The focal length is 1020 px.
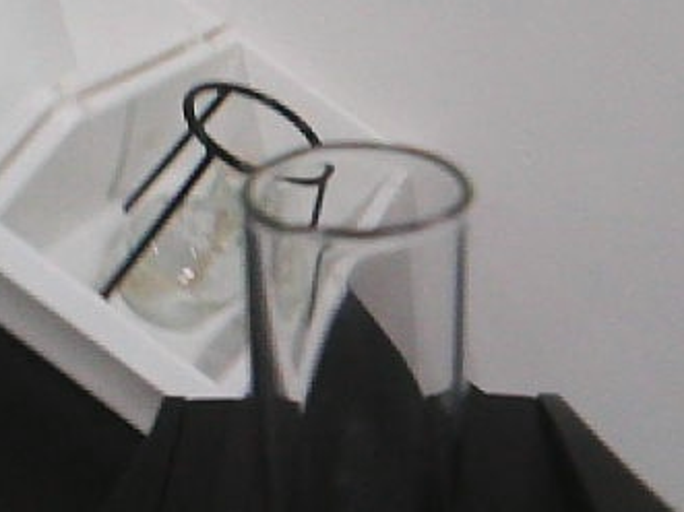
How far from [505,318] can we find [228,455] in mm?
569

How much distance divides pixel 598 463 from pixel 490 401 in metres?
0.015

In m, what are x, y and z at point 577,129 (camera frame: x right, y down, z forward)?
(0.138, -0.075, 0.595)

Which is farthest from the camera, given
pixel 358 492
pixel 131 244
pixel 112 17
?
pixel 112 17

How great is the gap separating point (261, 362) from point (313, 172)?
0.494 m

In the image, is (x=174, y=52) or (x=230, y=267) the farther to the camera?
(x=174, y=52)

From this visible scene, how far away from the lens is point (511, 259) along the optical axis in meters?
0.641

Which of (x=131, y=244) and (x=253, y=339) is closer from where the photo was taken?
(x=253, y=339)

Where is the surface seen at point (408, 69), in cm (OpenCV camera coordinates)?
(4.0, -11.3, 61.1)

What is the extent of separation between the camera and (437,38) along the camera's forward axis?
0.598m

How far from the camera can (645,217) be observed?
23.81 inches

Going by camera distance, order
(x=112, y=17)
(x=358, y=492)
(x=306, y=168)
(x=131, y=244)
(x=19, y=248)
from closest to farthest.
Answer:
(x=358, y=492), (x=19, y=248), (x=131, y=244), (x=306, y=168), (x=112, y=17)

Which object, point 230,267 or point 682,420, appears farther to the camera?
point 682,420

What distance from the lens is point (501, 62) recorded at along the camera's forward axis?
593 millimetres

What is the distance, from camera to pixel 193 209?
1.756ft

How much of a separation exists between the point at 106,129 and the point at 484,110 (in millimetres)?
222

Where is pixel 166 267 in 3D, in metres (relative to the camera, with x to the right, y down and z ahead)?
(-0.093, 0.006, 0.548)

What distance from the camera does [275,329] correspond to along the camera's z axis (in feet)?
0.362

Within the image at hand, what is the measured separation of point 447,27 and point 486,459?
520 millimetres

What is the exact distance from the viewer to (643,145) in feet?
1.929

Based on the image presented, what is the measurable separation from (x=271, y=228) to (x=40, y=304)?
37.7 cm

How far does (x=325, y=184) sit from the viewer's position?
0.608m

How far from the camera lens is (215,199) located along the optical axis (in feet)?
1.747
